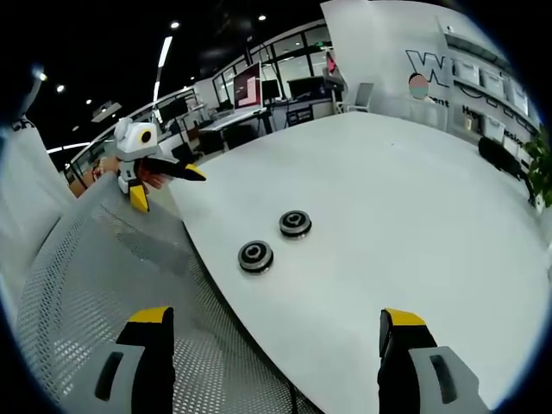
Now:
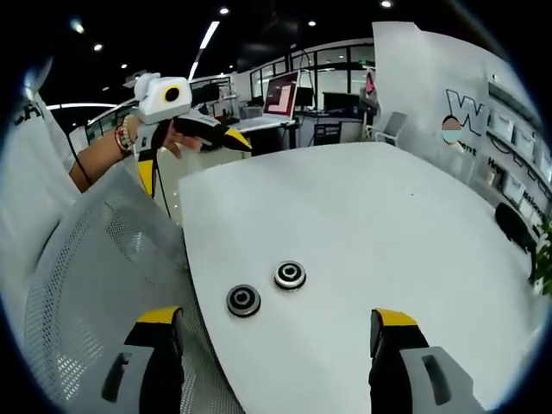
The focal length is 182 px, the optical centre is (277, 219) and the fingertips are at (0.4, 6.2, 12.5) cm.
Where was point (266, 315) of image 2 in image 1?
[280, 266]
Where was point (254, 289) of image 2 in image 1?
[264, 242]
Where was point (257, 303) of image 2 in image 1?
[269, 254]
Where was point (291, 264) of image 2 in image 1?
[294, 213]
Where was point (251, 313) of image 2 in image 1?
[264, 266]
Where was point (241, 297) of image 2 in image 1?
[252, 252]
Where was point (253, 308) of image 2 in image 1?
[265, 259]
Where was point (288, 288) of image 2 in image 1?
[295, 234]
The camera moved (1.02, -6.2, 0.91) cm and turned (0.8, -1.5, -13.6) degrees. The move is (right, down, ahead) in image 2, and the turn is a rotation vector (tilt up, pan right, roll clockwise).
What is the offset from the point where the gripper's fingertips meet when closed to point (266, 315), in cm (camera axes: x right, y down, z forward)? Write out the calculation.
Same point in image 1: (280, 266)
Lens distortion: too large to triangulate
Depth ≈ 20.6 cm
Right of the camera ≈ -1.4 cm
Down from the camera ≈ 11.9 cm
From the fingertips = (right, down, depth) - fingertips = (-1.4, 11.9, 20.6) - (0.4, 6.2, 12.5) = (-1.8, 5.7, 8.1) cm
Between the fingers? no
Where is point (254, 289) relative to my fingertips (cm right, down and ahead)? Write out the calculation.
Same point in image 1: (264, 242)
Lens distortion: too large to triangulate
Depth ≈ 21.7 cm
Right of the camera ≈ -2.9 cm
Down from the camera ≈ 8.8 cm
From the fingertips = (right, down, depth) - fingertips = (-2.9, 8.8, 21.7) - (0.4, 6.2, 12.5) = (-3.3, 2.6, 9.2) cm
Between the fingers? no
